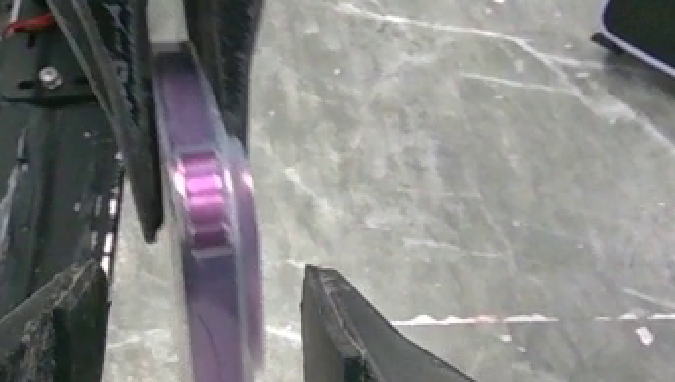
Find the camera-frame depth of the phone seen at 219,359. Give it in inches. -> That's 5.6 in.
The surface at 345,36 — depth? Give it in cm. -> It's about 49.7 cm away.
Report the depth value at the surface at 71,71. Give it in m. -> 0.488 m, roughly.
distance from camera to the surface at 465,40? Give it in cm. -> Maybe 48.9 cm.
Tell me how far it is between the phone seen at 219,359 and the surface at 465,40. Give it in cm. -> My estimate is 37.6 cm.
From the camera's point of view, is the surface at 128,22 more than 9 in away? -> No
